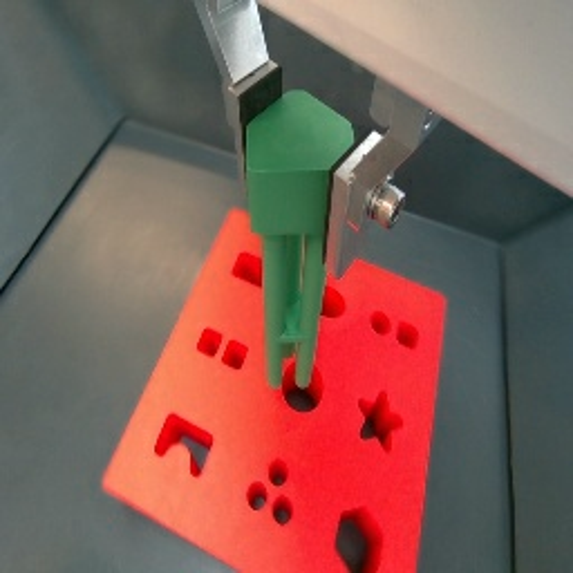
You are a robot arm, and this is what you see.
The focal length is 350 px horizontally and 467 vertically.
The depth of the surface at (48, 113) is 0.43 m.
Between the surface at (251, 370) and the surface at (193, 21), the one that comes first in depth is the surface at (251, 370).
Looking through the camera, the surface at (493, 321) is about 0.39 m away.
The nearer to the camera, of the surface at (399, 527) and the surface at (81, 92), is the surface at (399, 527).
The real-world distance between the surface at (48, 113) and the surface at (81, 92) is approximately 0.05 m.
The distance from the camera to the surface at (417, 292) comes out to 0.34 m.
